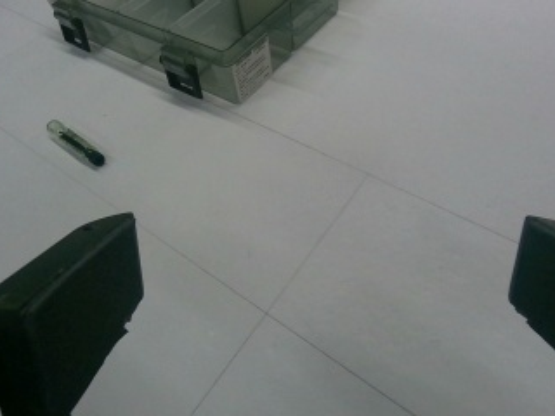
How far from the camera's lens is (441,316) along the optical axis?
0.533 ft

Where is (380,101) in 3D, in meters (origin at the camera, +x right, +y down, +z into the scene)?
(0.066, -0.068, 0.238)

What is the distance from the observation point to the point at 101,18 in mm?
262

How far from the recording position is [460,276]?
171 millimetres

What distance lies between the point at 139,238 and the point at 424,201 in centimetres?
15.1

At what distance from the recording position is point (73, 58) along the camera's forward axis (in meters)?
0.301

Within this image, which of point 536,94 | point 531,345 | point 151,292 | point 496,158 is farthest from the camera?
point 536,94

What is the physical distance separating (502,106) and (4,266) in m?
0.296

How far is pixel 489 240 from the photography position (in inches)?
7.07

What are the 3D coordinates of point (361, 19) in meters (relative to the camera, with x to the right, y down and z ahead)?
(0.065, -0.145, 0.288)

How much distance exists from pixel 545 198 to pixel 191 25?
0.229m

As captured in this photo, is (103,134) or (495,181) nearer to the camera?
(495,181)

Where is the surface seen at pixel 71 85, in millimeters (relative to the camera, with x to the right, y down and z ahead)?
(-151, -90, 280)

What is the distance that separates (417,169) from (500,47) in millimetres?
128

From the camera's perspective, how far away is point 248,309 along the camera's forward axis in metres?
0.174

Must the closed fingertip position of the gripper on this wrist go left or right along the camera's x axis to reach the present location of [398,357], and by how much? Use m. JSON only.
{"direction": "right", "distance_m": 0.038}

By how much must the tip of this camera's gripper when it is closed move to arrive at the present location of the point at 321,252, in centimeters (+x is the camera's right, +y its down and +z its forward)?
(1.0, 1.5, 7.3)

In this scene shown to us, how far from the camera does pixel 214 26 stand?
258mm

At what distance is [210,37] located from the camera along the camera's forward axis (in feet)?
0.852

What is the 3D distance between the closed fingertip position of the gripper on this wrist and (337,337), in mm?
72

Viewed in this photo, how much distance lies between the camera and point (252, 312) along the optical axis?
0.567 feet

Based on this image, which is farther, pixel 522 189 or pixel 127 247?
pixel 522 189

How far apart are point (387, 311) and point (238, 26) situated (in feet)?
0.736

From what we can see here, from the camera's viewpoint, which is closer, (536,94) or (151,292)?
(151,292)

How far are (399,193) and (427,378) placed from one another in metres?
0.092

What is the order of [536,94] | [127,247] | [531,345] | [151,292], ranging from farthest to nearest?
[536,94] > [151,292] > [531,345] > [127,247]

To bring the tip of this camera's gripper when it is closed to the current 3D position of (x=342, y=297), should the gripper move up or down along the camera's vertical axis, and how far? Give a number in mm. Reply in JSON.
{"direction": "down", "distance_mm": 35}
